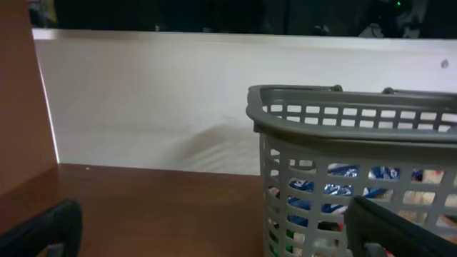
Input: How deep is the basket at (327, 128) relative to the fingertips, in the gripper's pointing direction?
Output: Looks like 9.7 centimeters.
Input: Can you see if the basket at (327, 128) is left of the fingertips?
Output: no
